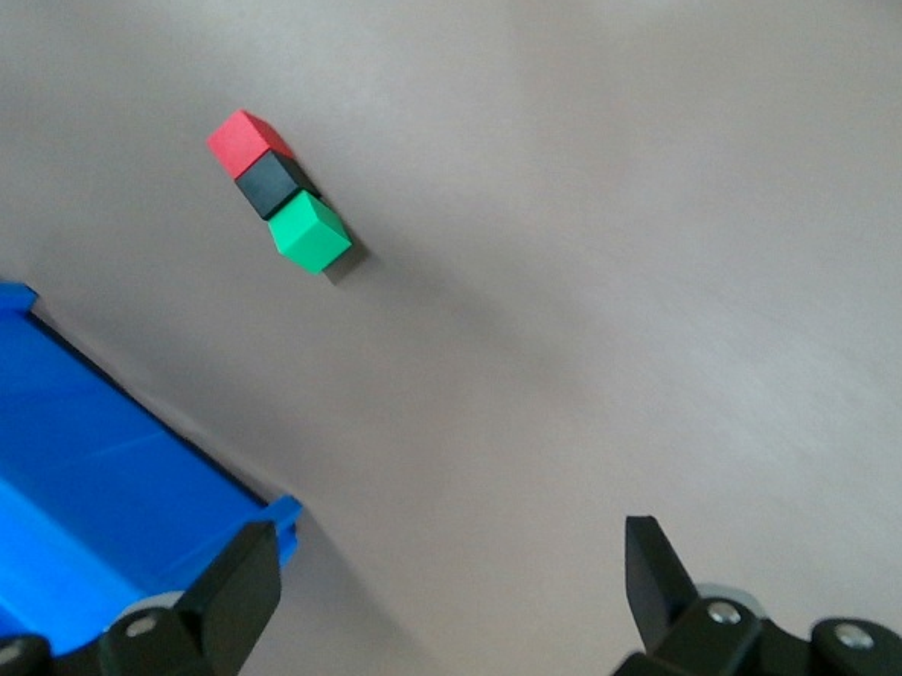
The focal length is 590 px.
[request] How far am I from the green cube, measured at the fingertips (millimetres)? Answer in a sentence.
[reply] It's 262 mm.
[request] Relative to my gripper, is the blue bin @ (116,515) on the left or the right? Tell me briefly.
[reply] Looks like left.
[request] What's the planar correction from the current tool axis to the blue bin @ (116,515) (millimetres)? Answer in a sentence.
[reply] It's 198 mm left and 72 mm down.
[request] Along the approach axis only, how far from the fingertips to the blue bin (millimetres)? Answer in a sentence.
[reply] I'd say 158 mm.
